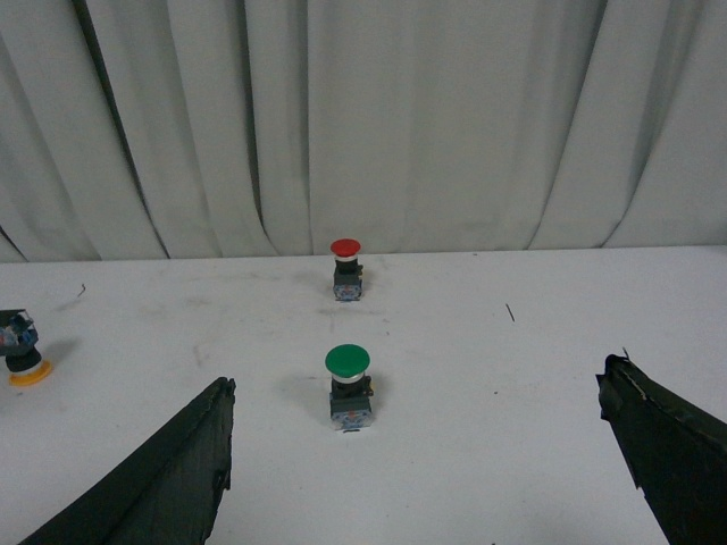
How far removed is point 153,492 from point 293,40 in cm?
54.7

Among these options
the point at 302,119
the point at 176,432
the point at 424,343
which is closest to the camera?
the point at 176,432

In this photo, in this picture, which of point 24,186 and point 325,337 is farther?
point 24,186

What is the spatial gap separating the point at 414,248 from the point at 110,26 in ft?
1.558

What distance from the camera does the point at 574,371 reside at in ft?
1.547

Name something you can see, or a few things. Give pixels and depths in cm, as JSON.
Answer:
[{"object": "green button", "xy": [349, 387], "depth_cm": 38.2}, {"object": "red button", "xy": [347, 267], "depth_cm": 57.2}, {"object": "yellow button", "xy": [21, 346], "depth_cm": 44.9}]

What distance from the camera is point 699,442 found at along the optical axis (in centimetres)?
7.3

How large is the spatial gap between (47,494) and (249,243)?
0.404m

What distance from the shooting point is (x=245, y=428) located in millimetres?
418

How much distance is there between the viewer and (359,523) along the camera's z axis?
338 millimetres

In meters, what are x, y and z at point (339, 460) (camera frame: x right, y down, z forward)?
(-0.022, 0.156, 0.386)

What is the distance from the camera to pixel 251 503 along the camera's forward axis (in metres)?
0.354

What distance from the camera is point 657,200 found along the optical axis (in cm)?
62.7

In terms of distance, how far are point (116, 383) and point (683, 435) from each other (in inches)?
20.41

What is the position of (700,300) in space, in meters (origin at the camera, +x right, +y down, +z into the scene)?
(0.430, 0.028, 0.574)

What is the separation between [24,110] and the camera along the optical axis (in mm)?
574

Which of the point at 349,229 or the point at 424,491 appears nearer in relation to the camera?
the point at 424,491

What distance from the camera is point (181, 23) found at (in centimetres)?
50.0
